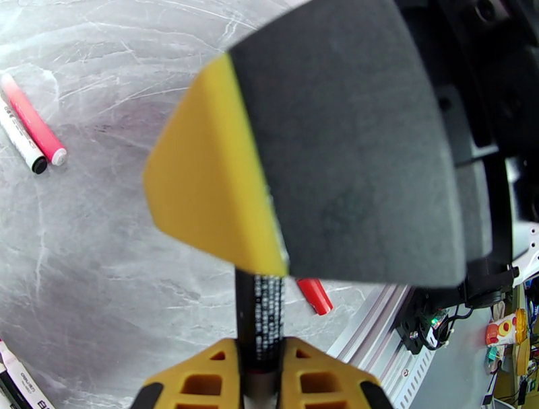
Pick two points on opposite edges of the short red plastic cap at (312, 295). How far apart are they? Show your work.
Actual span ≈ 1.9 cm
Endpoints: (306, 300), (324, 289)
Span in pixels = √((324 − 306)² + (300 − 289)²) = 21 px
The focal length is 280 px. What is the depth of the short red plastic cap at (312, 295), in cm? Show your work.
Distance from the camera = focal length × actual span / span in pixels = 280 × 1.9 / 21 = 25.3 cm
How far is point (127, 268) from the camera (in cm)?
17.9
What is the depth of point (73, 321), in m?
0.14
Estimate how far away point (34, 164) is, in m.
0.15
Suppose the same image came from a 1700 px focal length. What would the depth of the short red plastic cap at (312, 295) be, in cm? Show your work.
Distance from the camera = focal length × actual span / span in pixels = 1700 × 1.9 / 21 = 153.8 cm
